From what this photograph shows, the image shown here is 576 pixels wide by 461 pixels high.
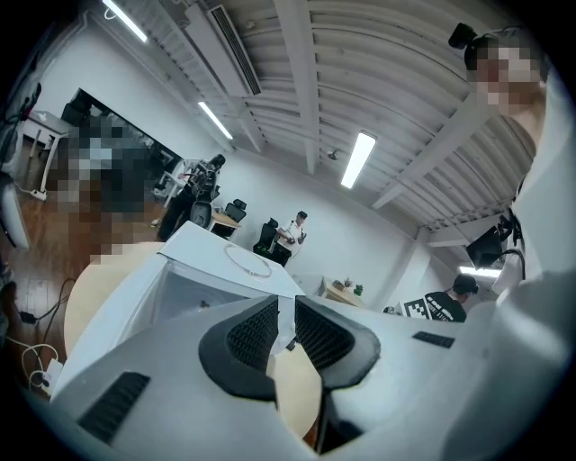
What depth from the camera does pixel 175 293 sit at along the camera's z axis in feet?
1.148

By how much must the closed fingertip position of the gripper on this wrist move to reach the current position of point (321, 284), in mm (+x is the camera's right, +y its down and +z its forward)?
(716, 1116, 2697)

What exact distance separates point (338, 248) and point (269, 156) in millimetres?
3044

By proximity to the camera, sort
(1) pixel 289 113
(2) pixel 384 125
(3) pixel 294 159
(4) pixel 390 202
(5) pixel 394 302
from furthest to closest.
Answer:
(3) pixel 294 159 → (4) pixel 390 202 → (5) pixel 394 302 → (1) pixel 289 113 → (2) pixel 384 125

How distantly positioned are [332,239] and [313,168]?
173.4 cm

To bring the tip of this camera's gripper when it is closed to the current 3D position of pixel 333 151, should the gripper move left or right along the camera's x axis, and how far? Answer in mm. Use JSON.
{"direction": "right", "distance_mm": 652}

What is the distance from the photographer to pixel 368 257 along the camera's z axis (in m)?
2.765

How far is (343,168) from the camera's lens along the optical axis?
277.2cm

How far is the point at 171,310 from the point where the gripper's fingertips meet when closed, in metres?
0.428

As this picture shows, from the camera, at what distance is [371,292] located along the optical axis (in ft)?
8.729

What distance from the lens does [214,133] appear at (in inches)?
120.00

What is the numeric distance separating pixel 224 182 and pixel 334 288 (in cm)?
393.2

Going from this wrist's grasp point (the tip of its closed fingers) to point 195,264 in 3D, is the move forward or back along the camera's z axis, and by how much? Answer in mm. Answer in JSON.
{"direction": "forward", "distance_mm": 133}

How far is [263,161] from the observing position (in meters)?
3.545

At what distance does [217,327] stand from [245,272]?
304 mm

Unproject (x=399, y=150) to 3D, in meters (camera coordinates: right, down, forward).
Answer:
(1.605, -1.160, 1.478)

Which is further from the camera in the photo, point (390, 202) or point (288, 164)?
point (288, 164)

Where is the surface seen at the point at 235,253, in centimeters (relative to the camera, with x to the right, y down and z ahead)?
(-17.3, 7.5, 42.2)

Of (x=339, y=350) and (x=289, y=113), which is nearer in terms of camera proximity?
(x=339, y=350)

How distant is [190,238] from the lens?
12.62 inches

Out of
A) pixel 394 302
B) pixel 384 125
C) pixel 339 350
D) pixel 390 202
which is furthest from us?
pixel 390 202

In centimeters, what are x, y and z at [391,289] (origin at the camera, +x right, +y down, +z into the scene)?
(230.0, 131.4, 245.7)

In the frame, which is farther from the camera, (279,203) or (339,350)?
(279,203)

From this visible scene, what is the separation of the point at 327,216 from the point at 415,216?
6.950 ft

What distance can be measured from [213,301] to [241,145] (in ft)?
14.985

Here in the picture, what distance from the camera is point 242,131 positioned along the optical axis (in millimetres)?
3105

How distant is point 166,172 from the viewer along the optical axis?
9.164ft
